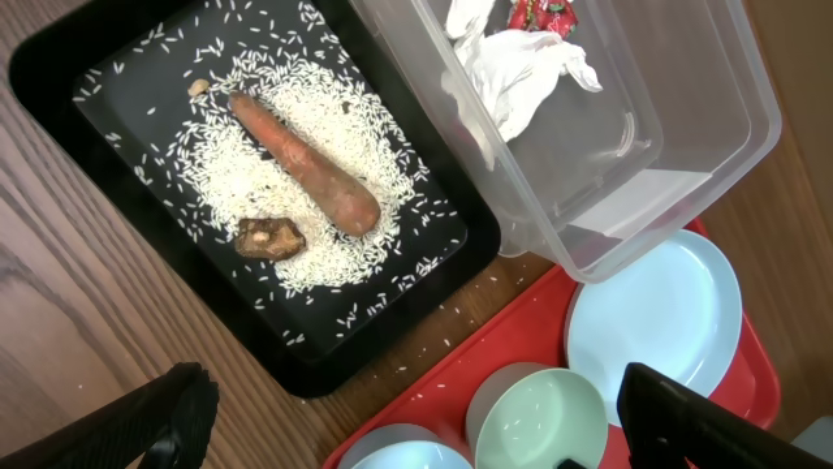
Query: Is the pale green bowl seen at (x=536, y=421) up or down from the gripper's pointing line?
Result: Down.
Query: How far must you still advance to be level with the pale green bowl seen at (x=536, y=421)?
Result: 187 mm.
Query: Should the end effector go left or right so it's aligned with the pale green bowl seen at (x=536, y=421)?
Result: Right.
